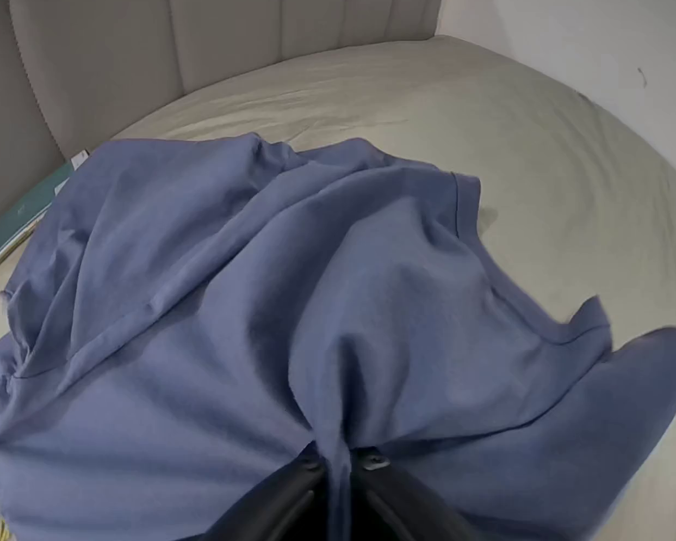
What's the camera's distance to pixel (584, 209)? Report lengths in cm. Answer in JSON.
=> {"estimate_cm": 22}
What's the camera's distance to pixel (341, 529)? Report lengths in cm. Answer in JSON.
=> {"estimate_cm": 7}
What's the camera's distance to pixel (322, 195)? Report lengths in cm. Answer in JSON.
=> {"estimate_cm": 15}
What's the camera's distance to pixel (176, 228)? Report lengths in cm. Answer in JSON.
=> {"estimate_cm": 14}
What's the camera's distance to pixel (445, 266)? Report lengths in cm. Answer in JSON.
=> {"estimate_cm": 14}
